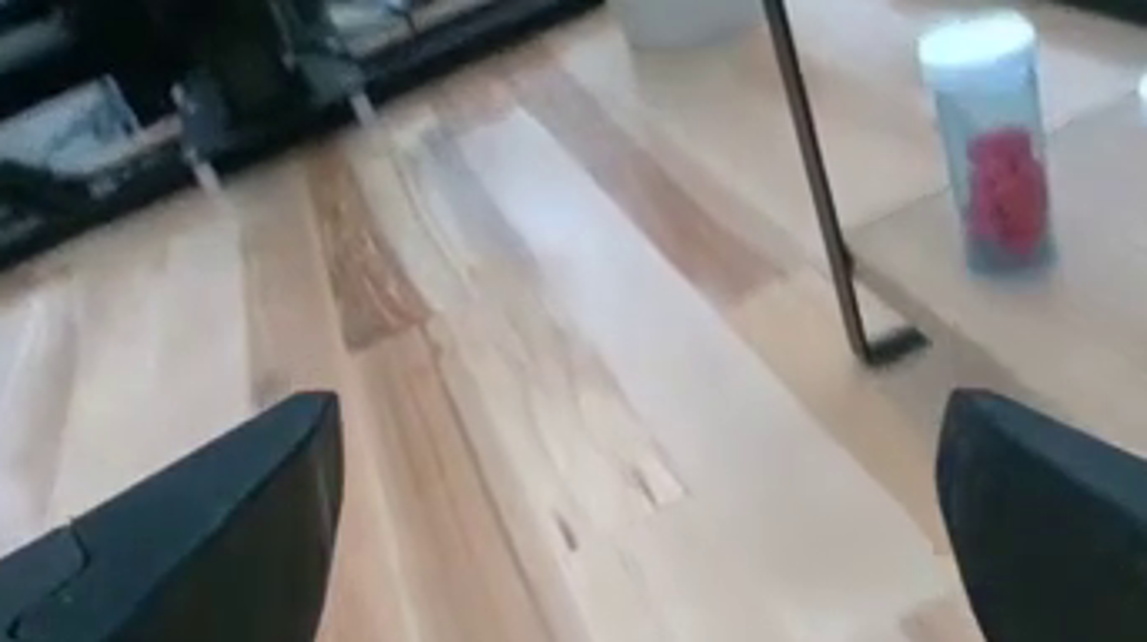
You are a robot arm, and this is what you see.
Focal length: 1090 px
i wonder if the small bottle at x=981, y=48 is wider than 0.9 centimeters Yep.
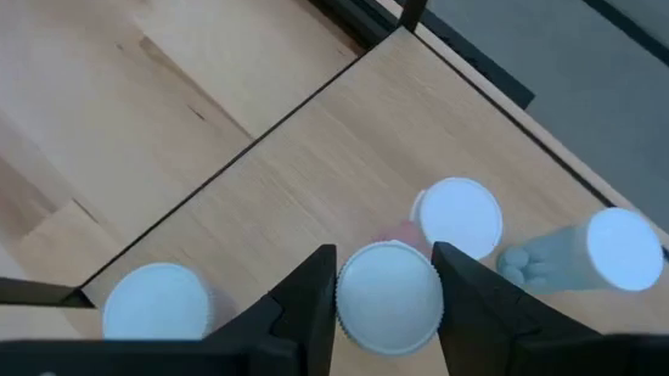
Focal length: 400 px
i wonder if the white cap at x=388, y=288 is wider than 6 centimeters Nope.
